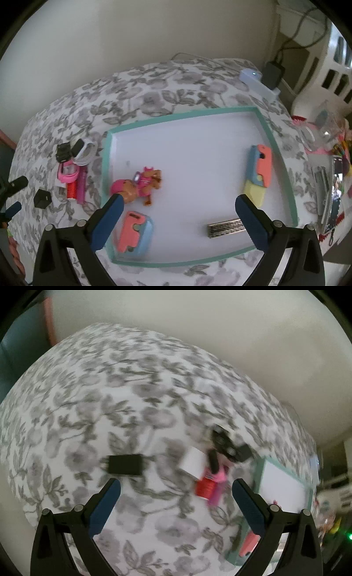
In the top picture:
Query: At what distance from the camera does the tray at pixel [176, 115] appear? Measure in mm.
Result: The tray at pixel [176, 115] sits 229mm from the camera.
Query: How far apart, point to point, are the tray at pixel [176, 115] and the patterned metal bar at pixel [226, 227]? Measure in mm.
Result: Going straight from the tray at pixel [176, 115] to the patterned metal bar at pixel [226, 227] covers 195mm.
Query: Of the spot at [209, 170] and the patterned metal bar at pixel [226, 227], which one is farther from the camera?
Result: Measured from the camera, the farther of the patterned metal bar at pixel [226, 227] and the spot at [209, 170] is the spot at [209, 170].
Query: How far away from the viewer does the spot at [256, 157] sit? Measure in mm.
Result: From the viewpoint of this photo, the spot at [256, 157] is 188mm away.
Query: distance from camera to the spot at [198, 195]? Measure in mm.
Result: The spot at [198, 195] lies at roughly 194mm from the camera.
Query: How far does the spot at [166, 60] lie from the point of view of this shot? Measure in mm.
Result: The spot at [166, 60] has a depth from the camera of 395mm.
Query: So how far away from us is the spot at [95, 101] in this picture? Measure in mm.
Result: Along the camera's viewing axis, the spot at [95, 101] is 325mm out.
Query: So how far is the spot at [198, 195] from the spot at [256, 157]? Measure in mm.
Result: The distance separating the spot at [198, 195] and the spot at [256, 157] is roughly 110mm.
